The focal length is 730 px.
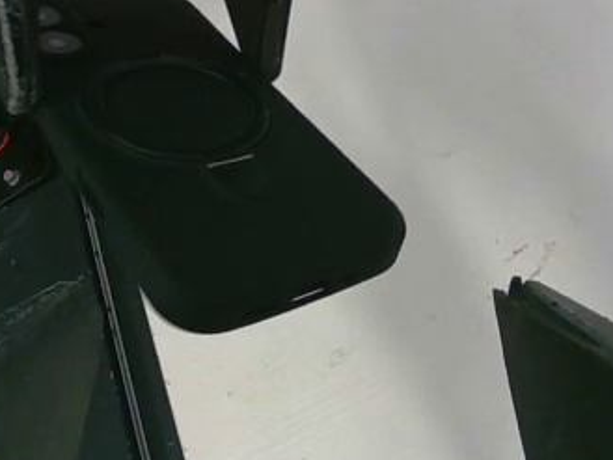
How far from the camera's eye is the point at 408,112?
46.6 cm

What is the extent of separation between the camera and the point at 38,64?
0.206m

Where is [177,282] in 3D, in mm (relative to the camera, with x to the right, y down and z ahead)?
(-30, 12, 171)

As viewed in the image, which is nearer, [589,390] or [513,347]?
[589,390]

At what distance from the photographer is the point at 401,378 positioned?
403 millimetres

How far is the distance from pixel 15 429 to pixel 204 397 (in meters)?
0.351

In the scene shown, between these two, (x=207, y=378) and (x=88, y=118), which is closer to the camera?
(x=88, y=118)

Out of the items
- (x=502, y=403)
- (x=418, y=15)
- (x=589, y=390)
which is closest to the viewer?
(x=589, y=390)

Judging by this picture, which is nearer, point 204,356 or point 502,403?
point 502,403

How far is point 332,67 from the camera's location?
1.659 ft

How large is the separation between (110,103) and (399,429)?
255 mm

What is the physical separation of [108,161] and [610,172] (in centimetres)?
30.1

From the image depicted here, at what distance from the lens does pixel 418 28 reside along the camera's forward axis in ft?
1.601

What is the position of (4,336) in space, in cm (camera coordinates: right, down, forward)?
(-4.5, 1.6, 10.9)

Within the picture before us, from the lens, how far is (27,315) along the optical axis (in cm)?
11.8

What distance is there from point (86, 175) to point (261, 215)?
0.159ft

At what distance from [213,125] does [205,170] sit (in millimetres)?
20

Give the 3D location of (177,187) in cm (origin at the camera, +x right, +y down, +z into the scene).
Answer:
(-3.4, -1.1, 19.2)

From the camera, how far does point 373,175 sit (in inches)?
18.08

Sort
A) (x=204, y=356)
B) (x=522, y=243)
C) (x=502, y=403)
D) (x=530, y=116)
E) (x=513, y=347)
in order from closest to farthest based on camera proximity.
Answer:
(x=513, y=347)
(x=502, y=403)
(x=522, y=243)
(x=530, y=116)
(x=204, y=356)

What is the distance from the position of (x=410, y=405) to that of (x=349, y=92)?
0.701 feet

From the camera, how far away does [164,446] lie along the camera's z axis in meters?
0.454

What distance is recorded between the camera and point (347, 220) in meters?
0.196
